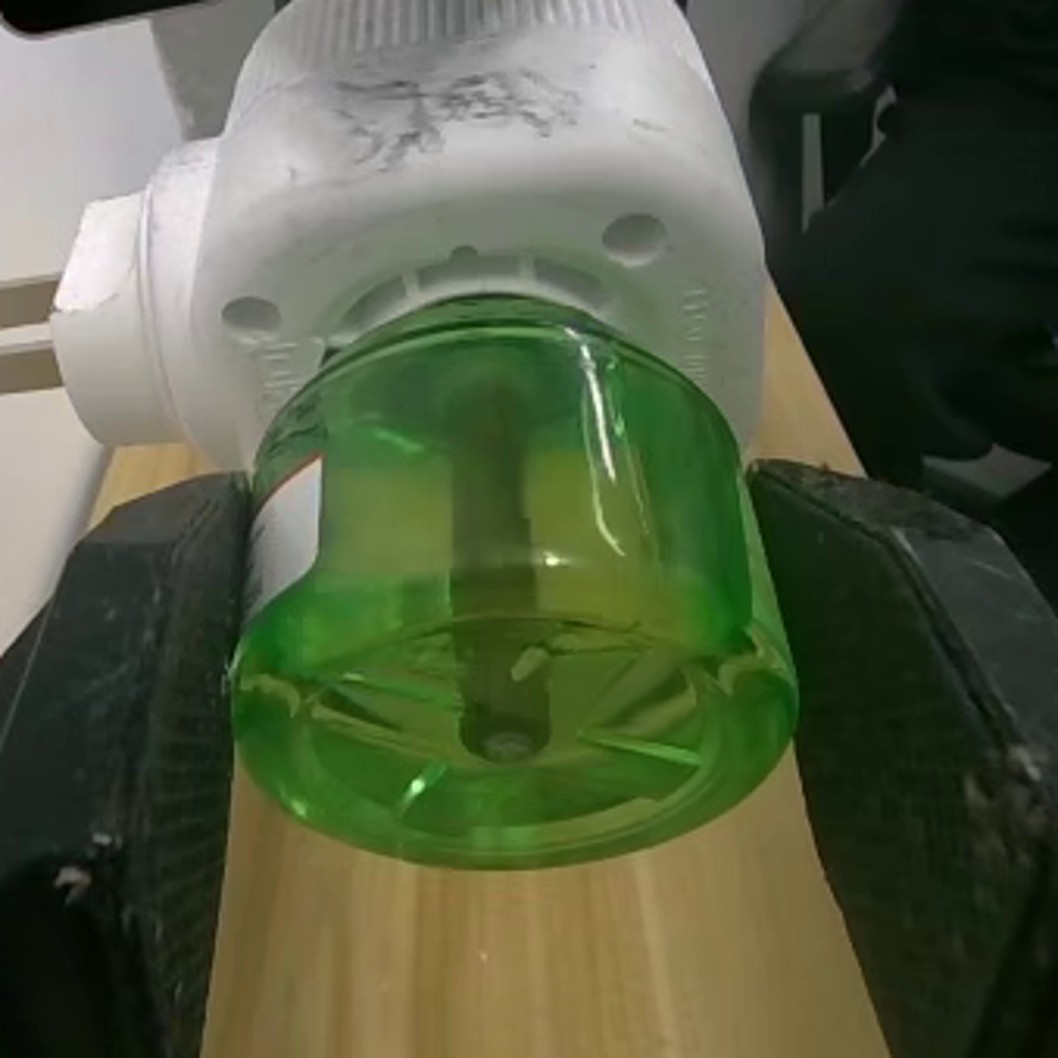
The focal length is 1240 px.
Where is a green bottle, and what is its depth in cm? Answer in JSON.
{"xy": [513, 610], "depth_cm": 7.5}
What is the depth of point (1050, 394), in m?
0.906
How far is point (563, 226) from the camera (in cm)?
9.7
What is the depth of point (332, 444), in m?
0.088
